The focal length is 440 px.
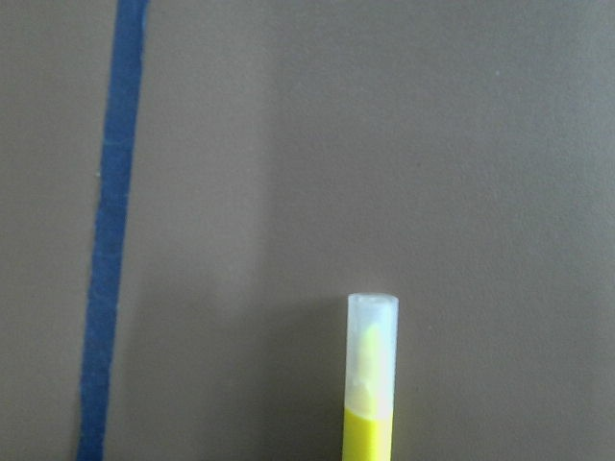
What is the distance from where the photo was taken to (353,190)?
0.145m

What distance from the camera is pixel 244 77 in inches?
5.60

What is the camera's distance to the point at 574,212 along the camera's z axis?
0.481ft

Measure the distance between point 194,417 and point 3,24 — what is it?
0.465 feet

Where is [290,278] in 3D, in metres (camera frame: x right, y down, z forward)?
(-0.006, 0.016, 0.147)

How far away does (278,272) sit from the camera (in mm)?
147

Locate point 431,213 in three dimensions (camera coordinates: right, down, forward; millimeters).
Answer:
(41, -5, 146)

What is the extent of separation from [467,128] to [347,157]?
4.0 centimetres

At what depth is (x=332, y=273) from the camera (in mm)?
147

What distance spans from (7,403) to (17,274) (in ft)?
0.147

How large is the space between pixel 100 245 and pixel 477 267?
0.409 ft

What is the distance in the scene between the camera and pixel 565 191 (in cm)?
14.6

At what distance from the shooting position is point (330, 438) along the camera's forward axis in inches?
5.98

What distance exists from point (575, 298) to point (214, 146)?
130 mm

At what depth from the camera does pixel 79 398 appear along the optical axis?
15.0 cm

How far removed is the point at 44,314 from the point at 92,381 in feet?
0.090

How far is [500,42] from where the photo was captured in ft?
0.467

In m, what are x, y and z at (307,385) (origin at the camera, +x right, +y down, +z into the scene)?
(0.000, 0.053, 0.150)
